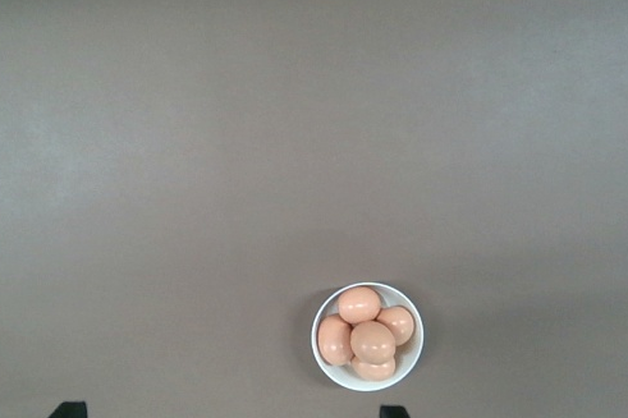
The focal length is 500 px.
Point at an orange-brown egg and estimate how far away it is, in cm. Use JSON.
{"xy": [334, 330], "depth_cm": 52.7}
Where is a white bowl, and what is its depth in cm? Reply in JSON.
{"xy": [408, 354], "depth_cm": 53.4}
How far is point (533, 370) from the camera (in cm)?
57.2
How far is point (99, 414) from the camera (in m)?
0.586
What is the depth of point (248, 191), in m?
0.556
